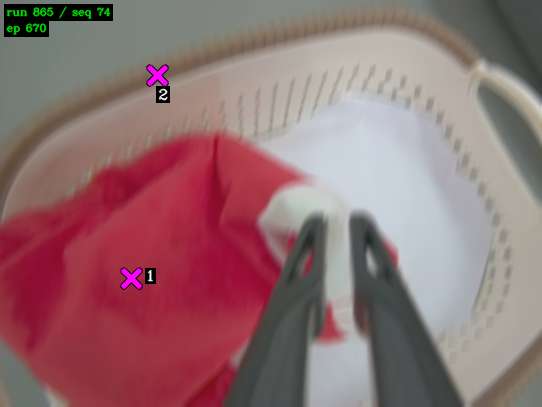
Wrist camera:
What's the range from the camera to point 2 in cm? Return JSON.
{"estimate_cm": 20.4}
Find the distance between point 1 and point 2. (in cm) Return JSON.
{"estimate_cm": 10.6}
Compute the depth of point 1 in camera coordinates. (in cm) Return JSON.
{"estimate_cm": 16.4}
